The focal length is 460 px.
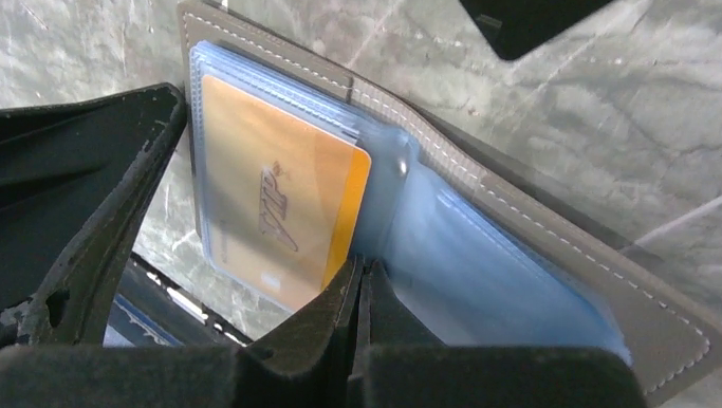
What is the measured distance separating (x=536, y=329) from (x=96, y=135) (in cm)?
14.0

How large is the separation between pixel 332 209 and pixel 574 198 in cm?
6.5

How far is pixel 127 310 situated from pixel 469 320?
0.908 feet

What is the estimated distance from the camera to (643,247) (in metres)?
0.101

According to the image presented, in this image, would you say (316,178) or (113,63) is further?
(113,63)

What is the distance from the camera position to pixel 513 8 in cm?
8.9

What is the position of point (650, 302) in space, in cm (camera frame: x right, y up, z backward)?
(6.7, -2.3, -10.2)

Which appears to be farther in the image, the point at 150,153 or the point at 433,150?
the point at 150,153

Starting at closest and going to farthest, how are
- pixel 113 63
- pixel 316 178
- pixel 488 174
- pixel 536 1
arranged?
1. pixel 536 1
2. pixel 488 174
3. pixel 316 178
4. pixel 113 63

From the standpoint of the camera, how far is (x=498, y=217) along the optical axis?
0.112m

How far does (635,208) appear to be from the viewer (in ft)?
0.320

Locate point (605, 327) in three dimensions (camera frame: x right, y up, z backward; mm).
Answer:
(59, -30, -108)

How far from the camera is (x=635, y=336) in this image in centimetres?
10.8

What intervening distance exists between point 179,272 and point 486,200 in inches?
7.63

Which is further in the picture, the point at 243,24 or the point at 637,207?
the point at 243,24

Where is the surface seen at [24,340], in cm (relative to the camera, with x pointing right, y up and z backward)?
(-7.2, -2.9, -10.0)

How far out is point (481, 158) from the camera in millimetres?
112

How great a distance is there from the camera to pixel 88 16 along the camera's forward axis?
6.76 inches

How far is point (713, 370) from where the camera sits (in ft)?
0.342

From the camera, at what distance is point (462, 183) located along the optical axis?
0.370 feet

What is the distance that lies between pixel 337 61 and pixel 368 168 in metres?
0.029

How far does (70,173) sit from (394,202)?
0.302 ft

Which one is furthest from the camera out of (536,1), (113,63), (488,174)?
(113,63)
